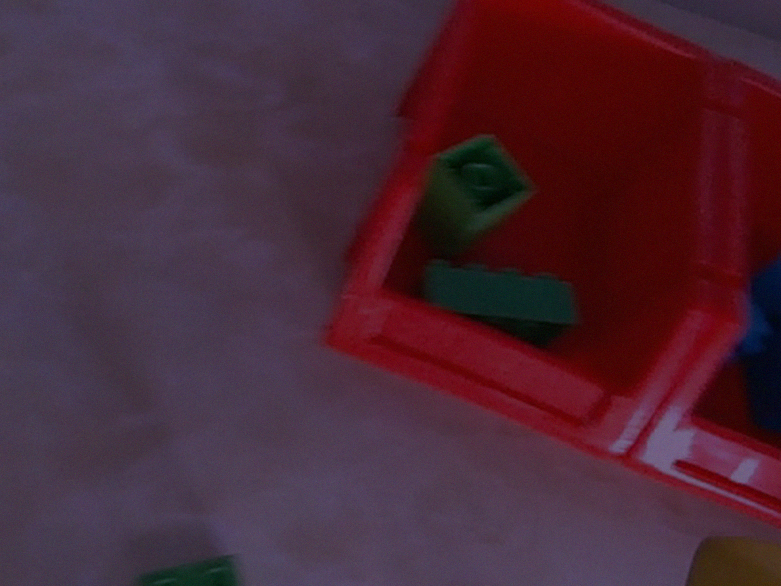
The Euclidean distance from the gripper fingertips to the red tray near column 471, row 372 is 19.3 cm.
